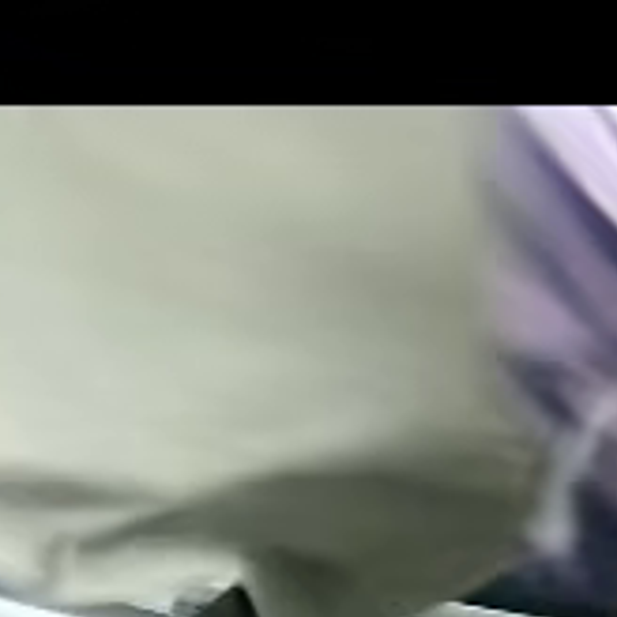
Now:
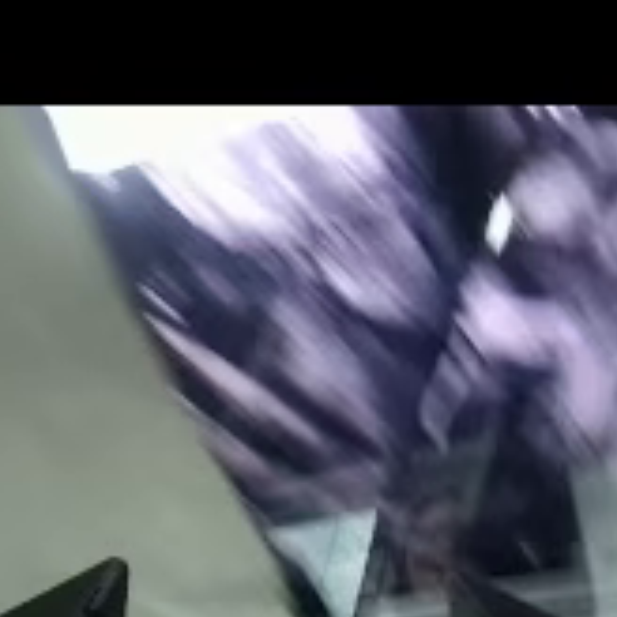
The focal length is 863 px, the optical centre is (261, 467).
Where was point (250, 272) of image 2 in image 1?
out of view
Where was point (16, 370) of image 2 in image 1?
out of view
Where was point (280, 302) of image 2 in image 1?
out of view
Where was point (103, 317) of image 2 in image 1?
out of view
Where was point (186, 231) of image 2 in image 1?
out of view
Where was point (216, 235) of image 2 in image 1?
out of view
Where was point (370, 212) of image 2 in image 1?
out of view
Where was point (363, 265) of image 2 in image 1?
out of view
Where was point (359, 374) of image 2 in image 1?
out of view
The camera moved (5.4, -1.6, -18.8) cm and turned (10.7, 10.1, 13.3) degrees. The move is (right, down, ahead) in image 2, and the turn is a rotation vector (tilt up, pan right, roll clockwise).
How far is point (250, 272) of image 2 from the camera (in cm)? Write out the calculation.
In image 1: out of view, so can't triangulate
Estimated depth ≈ 26.1 cm
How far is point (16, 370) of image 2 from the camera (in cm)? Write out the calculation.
In image 1: out of view, so can't triangulate
Estimated depth ≈ 30.6 cm
